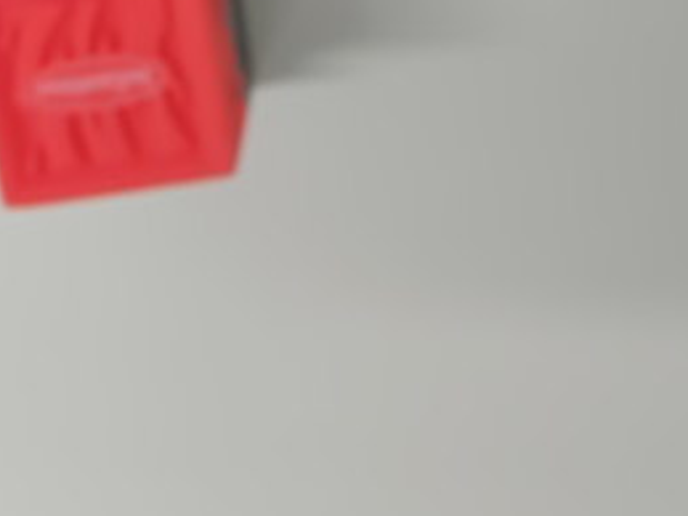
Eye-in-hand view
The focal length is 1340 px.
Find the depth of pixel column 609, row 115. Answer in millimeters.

The depth is 406 millimeters.

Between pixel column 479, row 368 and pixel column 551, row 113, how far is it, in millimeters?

About 86 millimeters, straight-line.

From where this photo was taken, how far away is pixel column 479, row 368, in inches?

I'd estimate 17.1 inches.

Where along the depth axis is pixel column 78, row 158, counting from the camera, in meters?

Maybe 0.303 meters.

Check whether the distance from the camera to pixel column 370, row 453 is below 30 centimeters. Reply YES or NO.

NO

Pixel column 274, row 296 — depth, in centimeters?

Maybe 42.7 centimeters.

